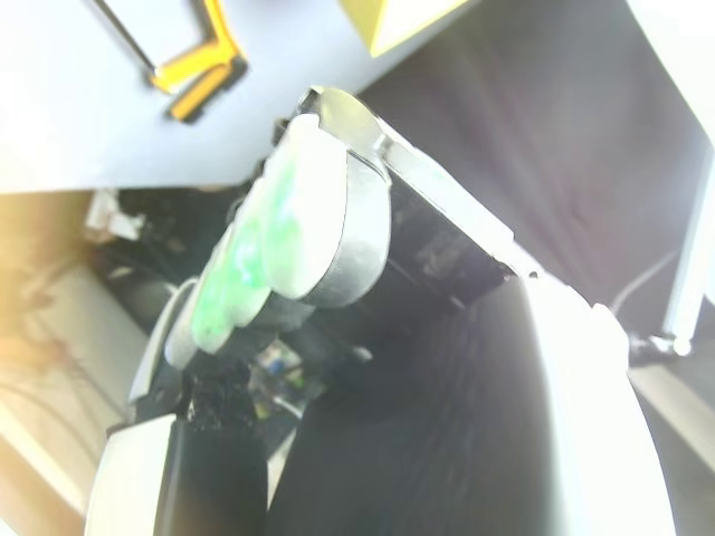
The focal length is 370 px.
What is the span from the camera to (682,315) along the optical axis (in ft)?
1.211

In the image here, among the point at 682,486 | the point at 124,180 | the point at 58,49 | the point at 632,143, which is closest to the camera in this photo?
the point at 58,49

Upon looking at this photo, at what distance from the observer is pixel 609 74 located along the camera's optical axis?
0.644 m

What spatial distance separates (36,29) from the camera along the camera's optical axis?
201 mm

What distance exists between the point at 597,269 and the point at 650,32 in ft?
1.665

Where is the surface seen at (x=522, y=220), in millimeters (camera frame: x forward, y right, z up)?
(788, 300, 139)

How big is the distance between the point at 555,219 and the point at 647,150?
0.191m

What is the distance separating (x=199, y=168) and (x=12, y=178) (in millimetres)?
255

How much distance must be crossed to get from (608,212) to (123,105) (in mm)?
770

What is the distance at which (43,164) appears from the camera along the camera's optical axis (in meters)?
0.312

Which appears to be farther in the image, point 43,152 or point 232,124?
point 232,124

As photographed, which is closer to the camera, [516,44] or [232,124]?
[232,124]

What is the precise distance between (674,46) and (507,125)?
44.8 centimetres

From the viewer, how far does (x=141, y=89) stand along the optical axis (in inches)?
12.16

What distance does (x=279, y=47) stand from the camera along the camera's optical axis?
1.269 ft

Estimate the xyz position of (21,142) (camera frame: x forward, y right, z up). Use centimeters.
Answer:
(27.2, -27.5, 10.9)

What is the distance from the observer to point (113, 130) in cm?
33.4

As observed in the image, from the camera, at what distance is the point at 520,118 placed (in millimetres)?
731

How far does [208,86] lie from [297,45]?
118mm

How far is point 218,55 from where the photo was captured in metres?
0.323

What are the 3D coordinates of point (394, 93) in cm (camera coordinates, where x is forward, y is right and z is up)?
(81.9, 2.8, 42.8)

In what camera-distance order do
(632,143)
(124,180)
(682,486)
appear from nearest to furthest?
(124,180), (632,143), (682,486)

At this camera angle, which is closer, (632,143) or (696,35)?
(696,35)
